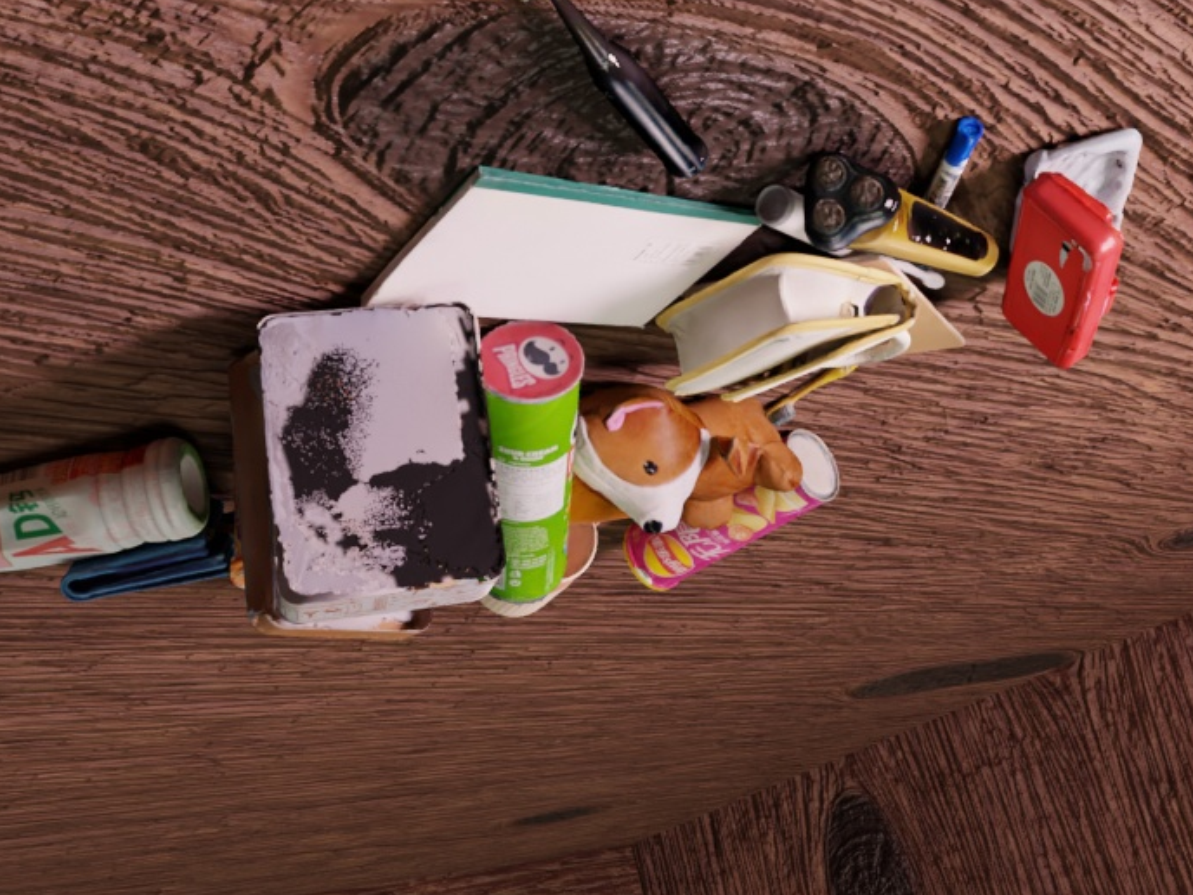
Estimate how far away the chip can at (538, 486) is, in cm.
111.0
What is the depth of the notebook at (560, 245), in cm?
97.8
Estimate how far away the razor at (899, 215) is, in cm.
100.3
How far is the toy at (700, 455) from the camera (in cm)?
121.1
